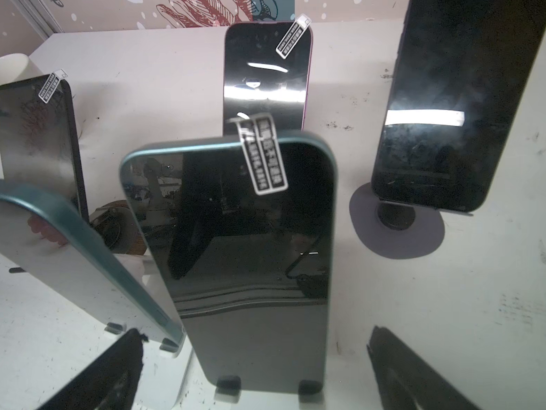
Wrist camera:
For the dark phone @ (265, 82) to get to the teal phone @ (24, 219), it must be dragged across the image to the left.
Sliding the dark phone @ (265, 82) over to the teal phone @ (24, 219) would move it in the image in this vertical direction: down.
the teal phone @ (24, 219) is the destination; in depth from the camera, the dark phone @ (265, 82) goes closer
